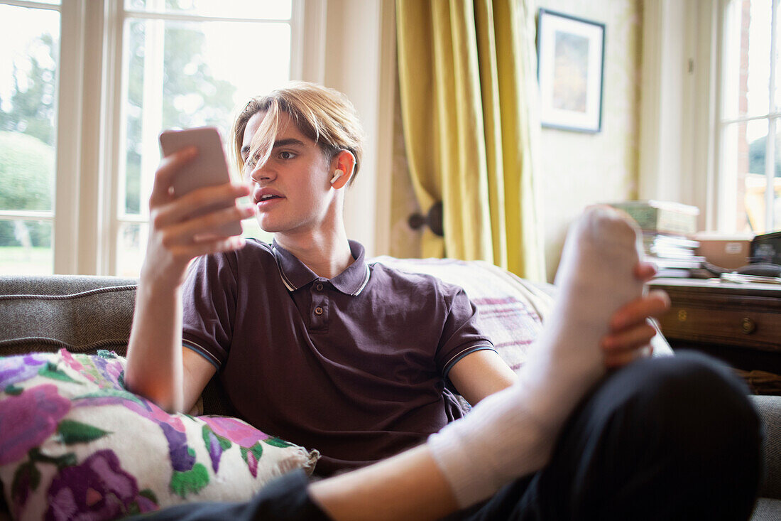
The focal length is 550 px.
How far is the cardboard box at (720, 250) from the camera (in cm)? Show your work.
Edges: (697, 249), (749, 252)
True size ≈ 19.5 cm
Size in pixels = √((749 − 697)² + (252 − 249)²) = 52 px
Distance from the camera = focal length × true size / size in pixels = 550 × 19.5 / 52 = 206.2 cm
